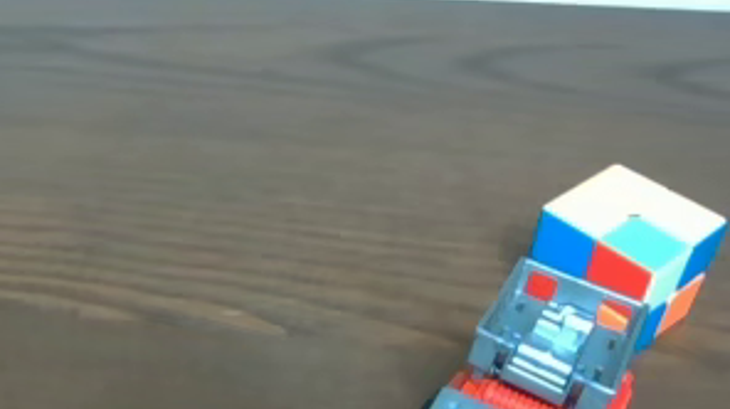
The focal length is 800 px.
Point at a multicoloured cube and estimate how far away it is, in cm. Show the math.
Location: (625, 232)
Endpoints: (543, 211), (696, 291)
Size in pixels = √((696 − 543)² + (291 − 211)²) = 173 px
True size ≈ 6.8 cm
Distance = focal length × true size / size in pixels = 800 × 6.8 / 173 = 31.4 cm
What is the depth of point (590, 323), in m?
0.215
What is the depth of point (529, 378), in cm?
20.8
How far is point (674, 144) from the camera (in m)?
0.430
